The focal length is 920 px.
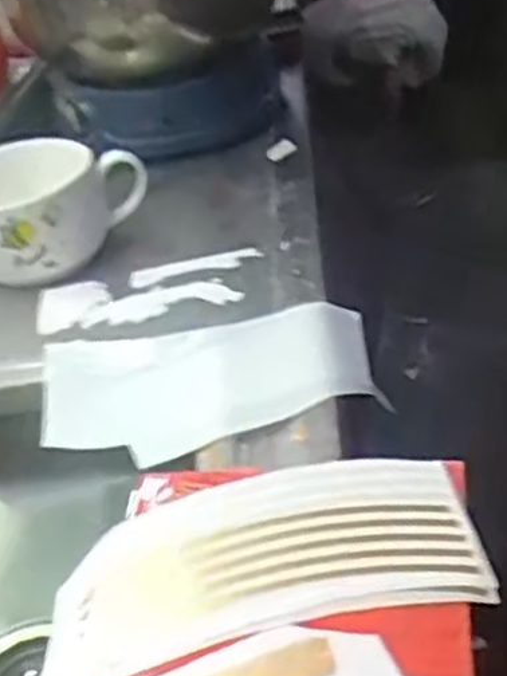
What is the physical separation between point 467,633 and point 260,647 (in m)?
0.12

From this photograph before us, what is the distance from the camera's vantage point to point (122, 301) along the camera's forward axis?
2.802 ft

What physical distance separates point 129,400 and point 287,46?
0.61 metres

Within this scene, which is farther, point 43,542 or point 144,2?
point 144,2

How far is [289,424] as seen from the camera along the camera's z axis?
0.67 metres

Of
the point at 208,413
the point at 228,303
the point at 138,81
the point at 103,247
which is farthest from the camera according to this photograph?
the point at 138,81

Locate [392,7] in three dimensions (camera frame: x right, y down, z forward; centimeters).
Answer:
(33.1, -77.7, 220.7)

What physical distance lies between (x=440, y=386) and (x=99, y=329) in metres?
1.21

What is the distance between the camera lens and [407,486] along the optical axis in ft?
1.90

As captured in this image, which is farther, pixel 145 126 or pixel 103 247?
pixel 145 126

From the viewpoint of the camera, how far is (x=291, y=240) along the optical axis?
34.49 inches

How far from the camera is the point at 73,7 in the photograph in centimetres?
97.8

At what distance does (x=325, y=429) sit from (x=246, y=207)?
355 millimetres

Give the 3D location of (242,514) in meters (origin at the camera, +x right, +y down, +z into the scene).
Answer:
(-0.007, 0.113, 0.585)

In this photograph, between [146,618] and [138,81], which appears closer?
[146,618]

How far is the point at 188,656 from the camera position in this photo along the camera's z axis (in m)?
0.52

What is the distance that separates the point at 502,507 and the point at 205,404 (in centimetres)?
87.2

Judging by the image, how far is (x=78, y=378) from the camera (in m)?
0.77

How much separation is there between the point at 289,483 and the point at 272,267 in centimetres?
29.5

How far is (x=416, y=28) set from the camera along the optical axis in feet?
7.13

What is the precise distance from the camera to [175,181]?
104.0 centimetres

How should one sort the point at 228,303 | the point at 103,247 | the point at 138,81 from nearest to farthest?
1. the point at 228,303
2. the point at 103,247
3. the point at 138,81

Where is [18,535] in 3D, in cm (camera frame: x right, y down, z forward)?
(-19.2, 16.4, 77.0)
